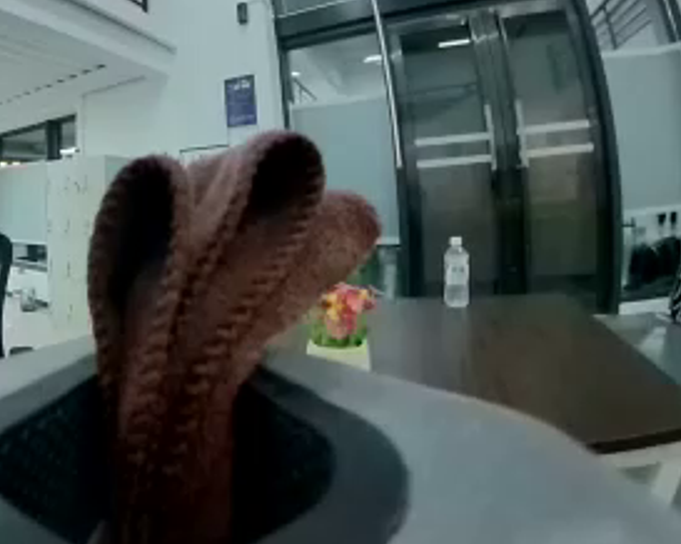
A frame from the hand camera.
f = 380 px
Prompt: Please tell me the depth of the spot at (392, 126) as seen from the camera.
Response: I'd estimate 3062 mm.

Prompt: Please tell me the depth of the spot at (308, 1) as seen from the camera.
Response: I'd estimate 3025 mm.

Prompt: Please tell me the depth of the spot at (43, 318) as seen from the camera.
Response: I'd estimate 3475 mm.

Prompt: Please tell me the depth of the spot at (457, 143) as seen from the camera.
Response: I'd estimate 3082 mm.

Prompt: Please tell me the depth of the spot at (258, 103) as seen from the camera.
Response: I'd estimate 2931 mm.

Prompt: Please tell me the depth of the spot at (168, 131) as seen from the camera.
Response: I'd estimate 3092 mm.

